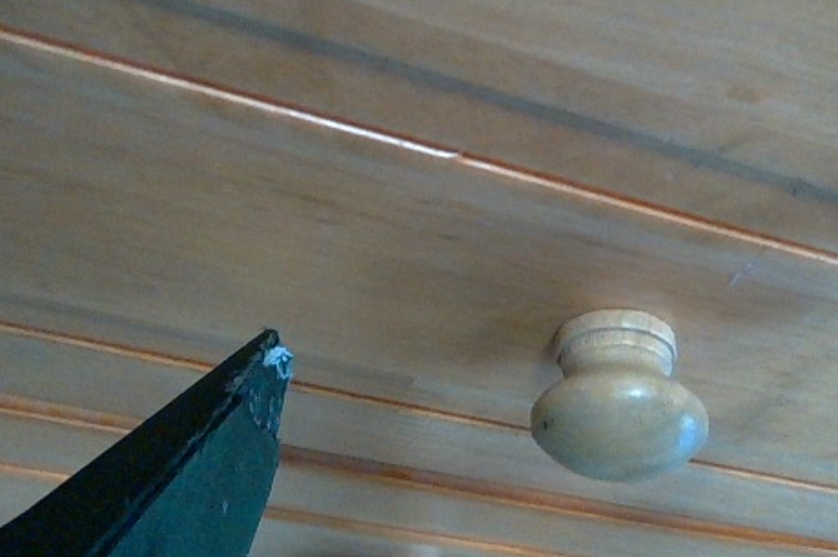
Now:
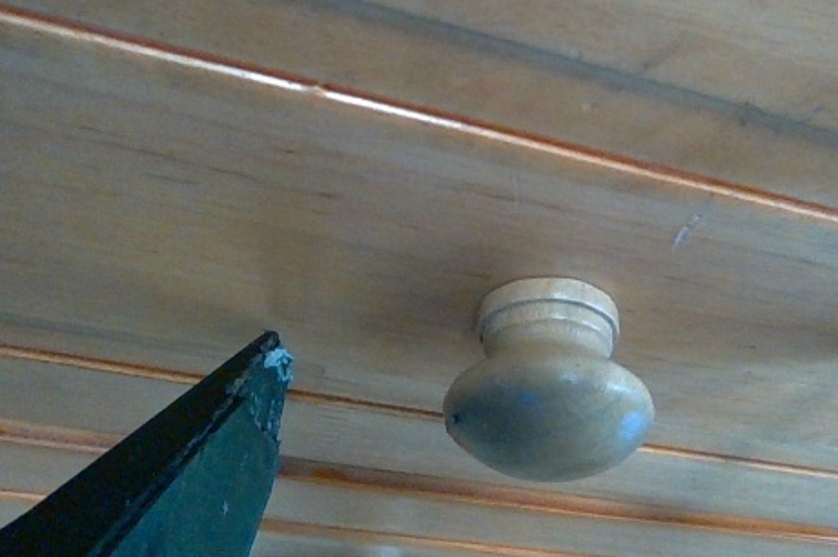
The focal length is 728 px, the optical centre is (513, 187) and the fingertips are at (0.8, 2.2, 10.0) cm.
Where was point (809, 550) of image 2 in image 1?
out of view
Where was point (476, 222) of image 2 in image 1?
[567, 262]
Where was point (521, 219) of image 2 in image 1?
[605, 261]
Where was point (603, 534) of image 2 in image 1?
[633, 541]
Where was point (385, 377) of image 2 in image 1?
[464, 389]
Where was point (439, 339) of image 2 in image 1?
[519, 358]
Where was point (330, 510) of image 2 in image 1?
[386, 509]
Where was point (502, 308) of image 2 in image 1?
[581, 333]
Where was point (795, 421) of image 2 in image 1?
[819, 441]
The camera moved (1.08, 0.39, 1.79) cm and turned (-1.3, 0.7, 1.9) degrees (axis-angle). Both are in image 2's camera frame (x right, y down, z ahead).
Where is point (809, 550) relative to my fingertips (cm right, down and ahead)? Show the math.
In image 1: out of view, so can't triangulate
Estimated depth ≈ 18.9 cm
Right of the camera ≈ 7.8 cm
Down from the camera ≈ 9.6 cm
Offset = (right, down, depth) - fingertips = (7.8, 9.6, 18.9) - (0.8, 2.2, 10.0) = (7.0, 7.4, 8.9) cm
Would closing now pinch that exact spot? no
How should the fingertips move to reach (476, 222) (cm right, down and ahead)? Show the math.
In image 1: (567, 262)
Lens distortion: small
Corrected for the turn = (567, 262) rotated by (1.3, -0.7, -1.9) degrees = (560, 244)
Shift in x = 560 - 476 = 84 px
Pixels from centre = 560 - 513 = 47 px
Depth = (focal length × move right - pixels from centre × move ahead) / shift = (728 × 1.08 - 47 × 1.79) / 84 = (786.24 - 84.13) / 84 = 702.11 / 84 = 8.4 cm
Right of the camera = (x - centre x) × depth / focal length = (476 - 513) × 8.4 / 728 = -0.4 cm
Down from the camera = (y - centre y) × depth / focal length = (222 - 187) × 8.4 / 728 = 0.4 cm
Offset = (right, down, depth) - fingertips = (-0.4, 0.4, 8.4) - (0.8, 2.2, 10.0) = (-1.2, -1.8, -1.6) cm
Would closing now pinch that exact spot? no
